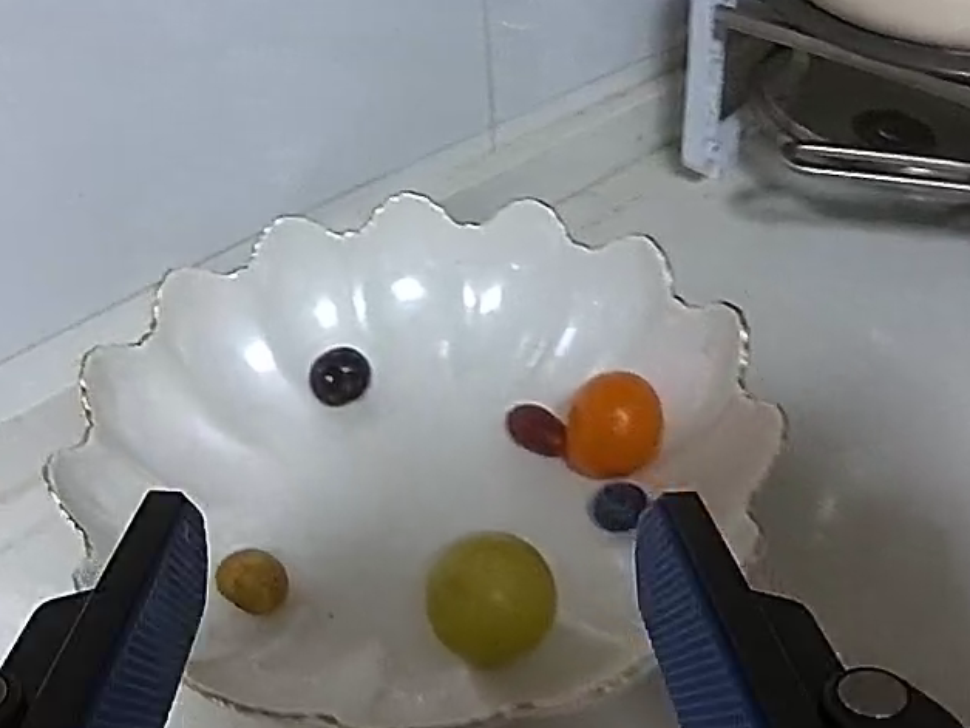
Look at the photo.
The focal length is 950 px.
Imagine showing someone this image flipped left-to-right; which object would they see farther right, the dark berry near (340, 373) or the orange fruit near (615, 421)? the dark berry
Seen from the camera, which direction should I sweep my arm to get from the dark berry over to the orange fruit near (615, 421): left or right? right
